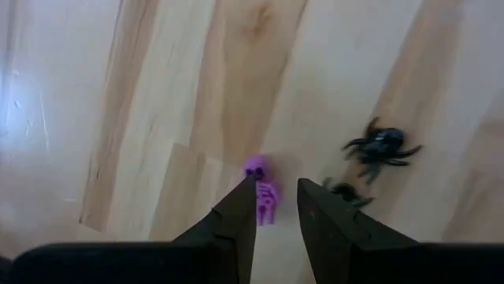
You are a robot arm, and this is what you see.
Question: TCP to the purple skeleton, side/vertical/depth components?
Answer: 0.006 m left / 0.011 m down / 0.018 m forward

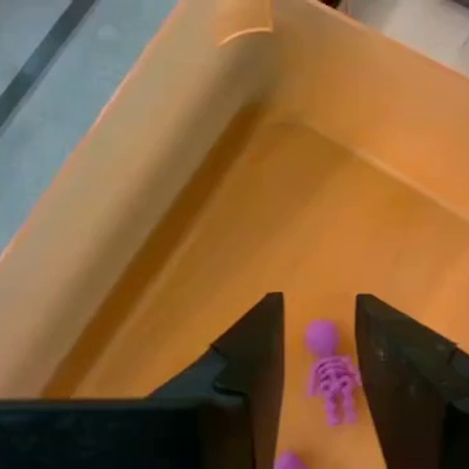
Question: TCP to the purple skeleton at [331, 375], side/vertical/depth components?
Answer: 0.006 m right / 0.036 m down / 0.020 m forward

